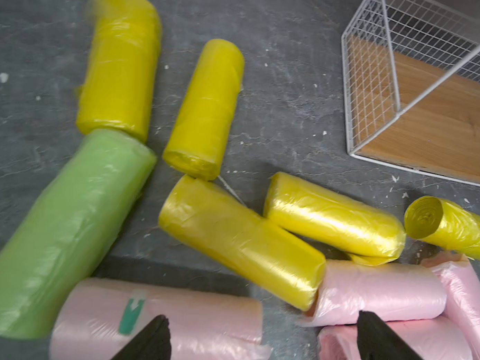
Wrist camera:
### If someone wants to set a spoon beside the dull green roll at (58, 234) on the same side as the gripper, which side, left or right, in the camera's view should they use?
right

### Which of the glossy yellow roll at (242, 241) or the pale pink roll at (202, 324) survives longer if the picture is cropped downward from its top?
the pale pink roll

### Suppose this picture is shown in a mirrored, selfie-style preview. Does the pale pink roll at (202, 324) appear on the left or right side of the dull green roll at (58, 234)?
left

